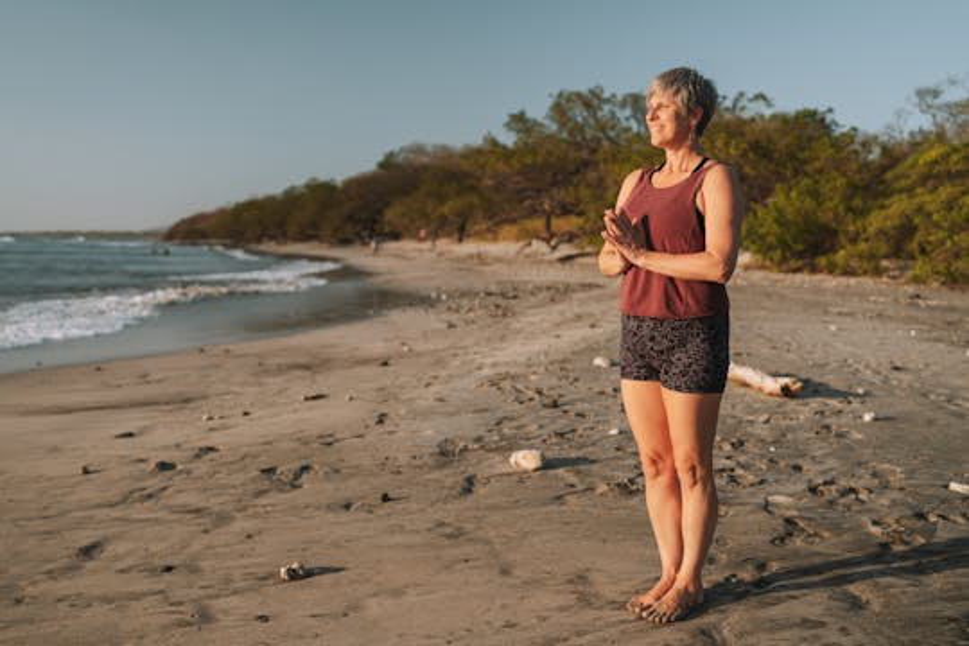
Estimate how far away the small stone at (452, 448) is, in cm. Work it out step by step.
Edge pixels: (436, 448), (468, 448)
True size ≈ 25.2 cm
Size in the image = 468 − 436 = 32 px
Focal length ≈ 750 px
Depth = focal length × true size / size in the image = 750 × 25.2 / 32 = 590.6 cm
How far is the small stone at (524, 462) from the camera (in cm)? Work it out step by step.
Edge pixels: (508, 460), (544, 460)
True size ≈ 25.0 cm
Size in the image = 544 − 508 = 36 px
Depth = focal length × true size / size in the image = 750 × 25.0 / 36 = 520.8 cm
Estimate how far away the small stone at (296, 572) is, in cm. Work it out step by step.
Edge pixels: (278, 576), (309, 569)
True size ≈ 14.9 cm
Size in the image = √((309 − 278)² + (576 − 569)²) = 32 px
Depth = focal length × true size / size in the image = 750 × 14.9 / 32 = 349.2 cm
